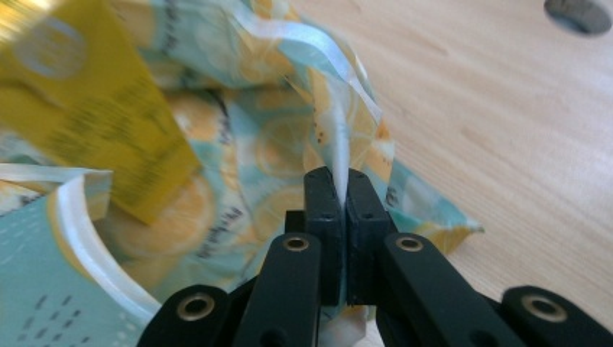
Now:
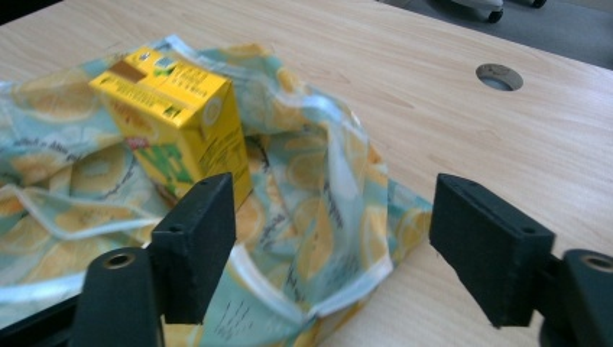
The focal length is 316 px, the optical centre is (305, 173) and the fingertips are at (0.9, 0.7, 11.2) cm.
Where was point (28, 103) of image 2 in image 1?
out of view
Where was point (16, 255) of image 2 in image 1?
out of view
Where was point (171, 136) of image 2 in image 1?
out of view
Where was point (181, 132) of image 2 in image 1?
out of view
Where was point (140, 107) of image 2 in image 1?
out of view
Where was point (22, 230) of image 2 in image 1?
out of view
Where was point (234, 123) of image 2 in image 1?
[134, 71]
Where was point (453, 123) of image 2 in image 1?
[501, 81]
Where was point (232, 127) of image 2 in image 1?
[126, 79]
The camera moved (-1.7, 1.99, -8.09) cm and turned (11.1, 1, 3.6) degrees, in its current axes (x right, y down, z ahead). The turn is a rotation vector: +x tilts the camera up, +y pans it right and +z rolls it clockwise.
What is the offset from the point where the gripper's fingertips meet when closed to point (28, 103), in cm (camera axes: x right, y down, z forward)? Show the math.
Same point in image 1: out of view, so can't triangulate
Depth ~ 22.2 cm
Right of the camera ~ -19.8 cm
Down from the camera ~ -5.0 cm
From the fingertips = (right, down, depth) - fingertips = (-19.8, -5.0, 22.2) - (0.9, 0.7, 11.2) = (-20.7, -5.7, 11.0) cm
Between the fingers? no
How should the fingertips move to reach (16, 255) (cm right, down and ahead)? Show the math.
Same point in image 1: out of view, so can't triangulate
Depth ~ 20.5 cm
Right of the camera ~ -19.0 cm
Down from the camera ~ 5.4 cm
From the fingertips = (right, down, depth) - fingertips = (-19.0, 5.4, 20.5) - (0.9, 0.7, 11.2) = (-19.9, 4.7, 9.3) cm
Between the fingers? no
